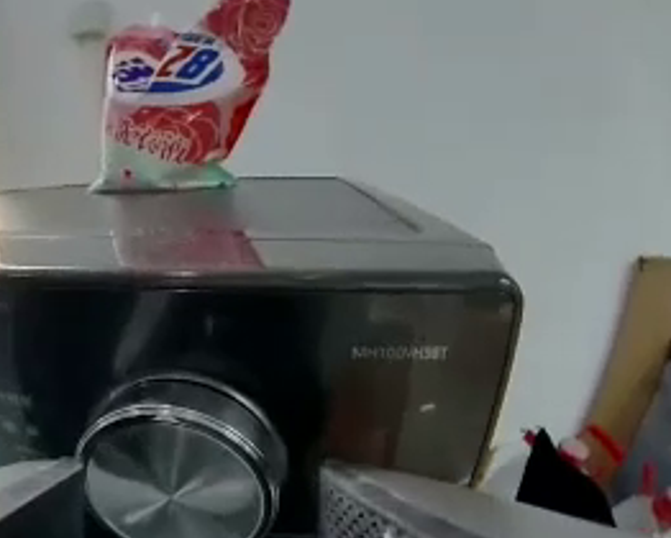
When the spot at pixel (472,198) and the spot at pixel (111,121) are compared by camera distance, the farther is the spot at pixel (472,198).
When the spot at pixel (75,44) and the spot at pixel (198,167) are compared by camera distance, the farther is the spot at pixel (75,44).
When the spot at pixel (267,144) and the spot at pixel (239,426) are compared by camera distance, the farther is the spot at pixel (267,144).
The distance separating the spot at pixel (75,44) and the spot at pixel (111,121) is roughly 24.8 inches.
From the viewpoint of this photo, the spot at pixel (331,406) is 4.7 inches away.
